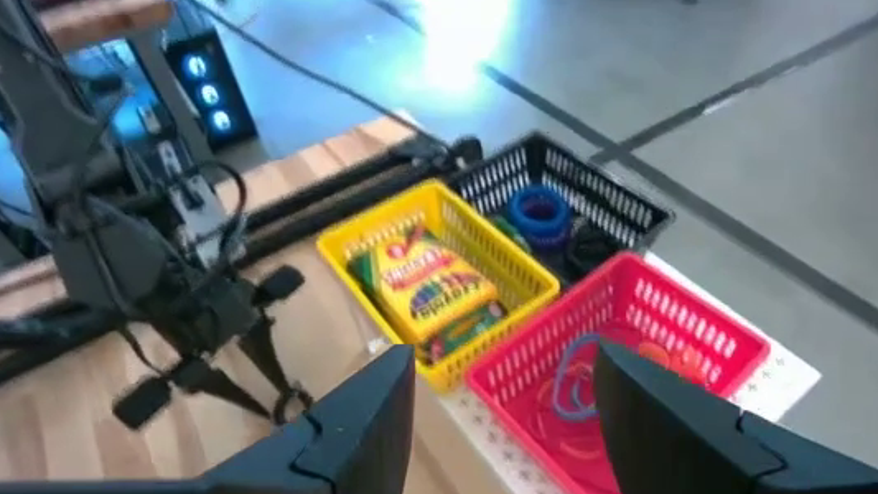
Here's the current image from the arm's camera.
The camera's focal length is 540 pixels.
> Compute the distance along the gripper's forward axis from the finger tips to the yellow basket located at x=429, y=205. No need to be exact. Don't use digits.
Thirteen inches
> How far is the fingertip position from the black basket located at x=531, y=162? No need to be exact. Don't use digits.
Sixteen inches
> The red basket located at x=630, y=307 sideways from the fingers: how far? No need to be exact. Don't use digits.
Right: four inches
> Does the hand's line of travel pass the yellow basket located at x=429, y=205 at a distance of 1 inch or less? Reply YES or NO.
NO
> Compute the distance along the gripper's forward axis from the finger tips to the red basket located at x=630, y=307. No need to be exact. Don't use digits.
Ten inches
